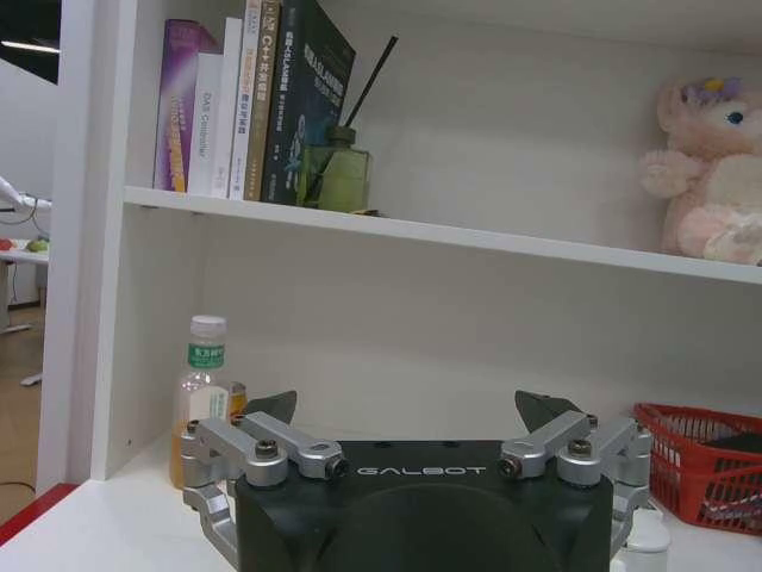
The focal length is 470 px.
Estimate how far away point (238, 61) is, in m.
0.55
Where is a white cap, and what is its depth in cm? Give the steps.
Pixel: (205, 327)
Edge pixels: (191, 327), (225, 327)
Span in pixels = 225 - 191 = 34 px
True span ≈ 3.9 cm
Depth = focal length * true span / span in pixels = 470 * 3.9 / 34 = 53.9 cm
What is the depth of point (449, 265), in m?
0.76
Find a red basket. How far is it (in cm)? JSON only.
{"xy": [710, 485], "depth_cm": 60.5}
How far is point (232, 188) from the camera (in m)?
0.56
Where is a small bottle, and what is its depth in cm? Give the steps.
Pixel: (203, 396)
Edge pixels: (175, 400), (228, 405)
Span in pixels = sqrt((228 - 175)^2 + (405 - 400)^2) = 53 px
True span ≈ 6.1 cm
Depth = focal length * true span / span in pixels = 470 * 6.1 / 53 = 54.1 cm
